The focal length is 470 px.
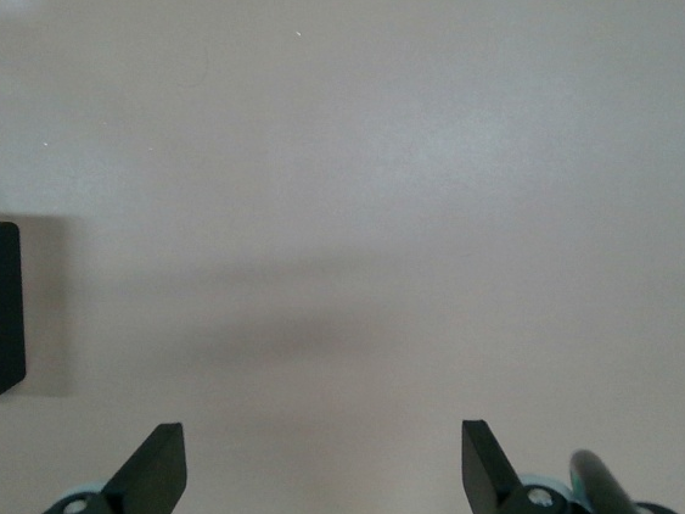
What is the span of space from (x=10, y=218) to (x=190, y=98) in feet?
0.986

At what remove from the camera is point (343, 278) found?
622mm

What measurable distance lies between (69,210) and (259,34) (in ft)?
1.126

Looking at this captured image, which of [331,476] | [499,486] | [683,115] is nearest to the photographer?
[499,486]

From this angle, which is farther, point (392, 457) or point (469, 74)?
point (392, 457)

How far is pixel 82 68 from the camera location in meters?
0.611

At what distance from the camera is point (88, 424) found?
67.9 cm

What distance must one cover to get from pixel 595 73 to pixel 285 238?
1.434ft

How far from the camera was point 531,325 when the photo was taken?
0.612 meters

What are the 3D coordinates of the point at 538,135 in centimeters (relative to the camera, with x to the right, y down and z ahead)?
(24.5, -15.1, 58.0)

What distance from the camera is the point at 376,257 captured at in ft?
2.018

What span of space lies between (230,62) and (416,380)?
47.9cm

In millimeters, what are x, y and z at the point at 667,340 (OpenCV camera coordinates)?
(426, 109, 601)

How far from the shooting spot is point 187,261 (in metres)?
0.635

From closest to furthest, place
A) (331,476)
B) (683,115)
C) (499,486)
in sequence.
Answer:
(499,486) < (683,115) < (331,476)

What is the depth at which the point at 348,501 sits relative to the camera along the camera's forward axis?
2.181 feet

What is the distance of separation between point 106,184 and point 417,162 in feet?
1.348

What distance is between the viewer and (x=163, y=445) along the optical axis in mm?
138

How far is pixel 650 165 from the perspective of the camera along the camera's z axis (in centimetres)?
57.4

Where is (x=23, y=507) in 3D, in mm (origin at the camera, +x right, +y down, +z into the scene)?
(-472, 371, 704)

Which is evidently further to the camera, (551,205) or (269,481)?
(269,481)

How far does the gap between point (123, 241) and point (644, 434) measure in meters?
0.749
